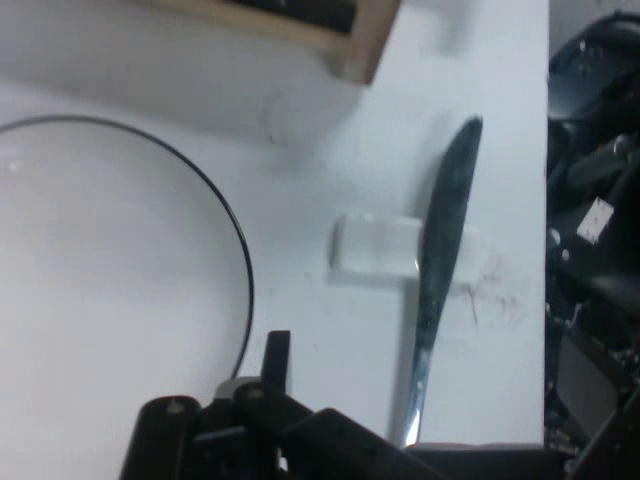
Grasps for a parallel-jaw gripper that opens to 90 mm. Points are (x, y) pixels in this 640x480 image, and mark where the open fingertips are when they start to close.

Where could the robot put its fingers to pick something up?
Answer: [[319, 244], [493, 261]]

